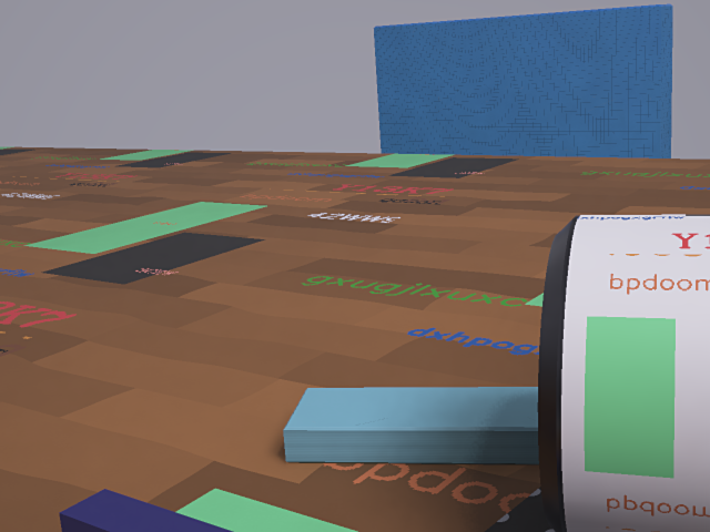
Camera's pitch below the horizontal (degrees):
14
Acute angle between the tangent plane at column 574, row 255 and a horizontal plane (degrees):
26
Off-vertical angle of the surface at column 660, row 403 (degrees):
16
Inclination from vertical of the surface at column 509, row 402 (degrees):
90
